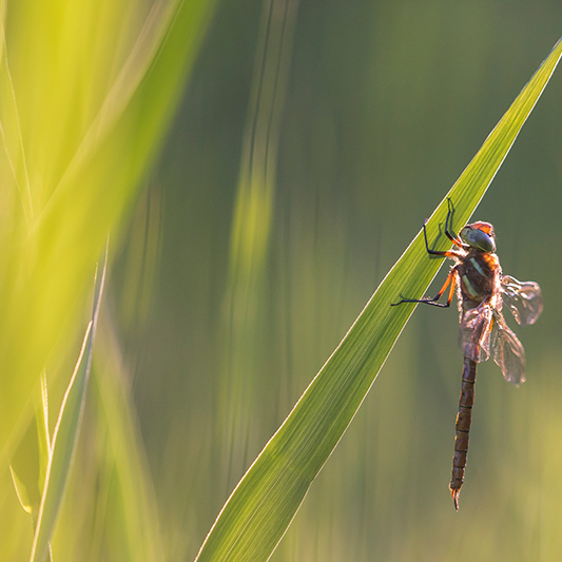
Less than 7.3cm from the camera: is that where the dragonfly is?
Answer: no
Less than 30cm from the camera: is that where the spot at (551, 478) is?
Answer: yes
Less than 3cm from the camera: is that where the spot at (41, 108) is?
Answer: no
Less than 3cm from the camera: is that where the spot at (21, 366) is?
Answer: no
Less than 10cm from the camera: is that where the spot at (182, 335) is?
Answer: no
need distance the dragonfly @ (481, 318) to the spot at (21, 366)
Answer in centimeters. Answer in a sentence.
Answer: As the crow flies, the dragonfly @ (481, 318) to the spot at (21, 366) is 10.2cm.
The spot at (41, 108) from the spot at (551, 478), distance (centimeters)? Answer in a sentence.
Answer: The 3D distance between the spot at (41, 108) and the spot at (551, 478) comes to 14.8cm.
